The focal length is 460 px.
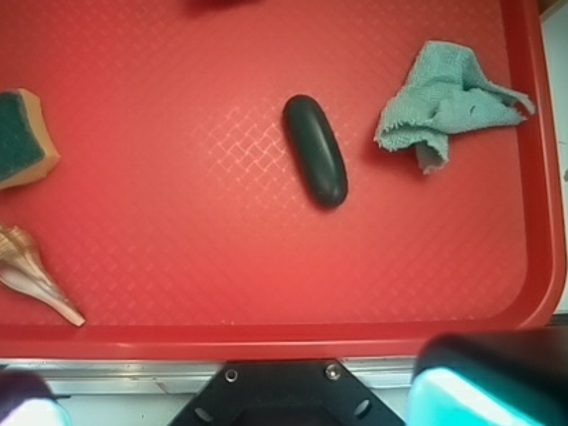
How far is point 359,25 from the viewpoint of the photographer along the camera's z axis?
1.091 feet

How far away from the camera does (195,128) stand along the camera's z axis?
314 millimetres

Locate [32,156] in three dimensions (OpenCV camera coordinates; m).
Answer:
(-0.163, -0.037, 0.280)

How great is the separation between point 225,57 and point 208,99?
0.110ft

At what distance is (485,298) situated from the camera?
1.064ft

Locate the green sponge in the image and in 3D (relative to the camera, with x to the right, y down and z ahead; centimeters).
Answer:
(14, 138), at (-17.6, -4.9, 28.1)

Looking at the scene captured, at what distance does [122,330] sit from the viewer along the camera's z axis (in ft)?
0.95

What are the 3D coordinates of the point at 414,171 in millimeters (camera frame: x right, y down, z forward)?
(92, -29, 328)

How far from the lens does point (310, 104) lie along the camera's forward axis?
12.14 inches

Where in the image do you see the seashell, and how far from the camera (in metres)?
[26, 272], 0.277 metres

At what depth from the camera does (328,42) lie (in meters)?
0.33

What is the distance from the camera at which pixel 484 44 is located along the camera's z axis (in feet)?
1.12

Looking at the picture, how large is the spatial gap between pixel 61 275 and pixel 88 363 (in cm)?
6.3

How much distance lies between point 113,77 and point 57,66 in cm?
4.2

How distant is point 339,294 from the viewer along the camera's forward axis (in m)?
0.31

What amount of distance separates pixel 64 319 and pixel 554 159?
355 millimetres
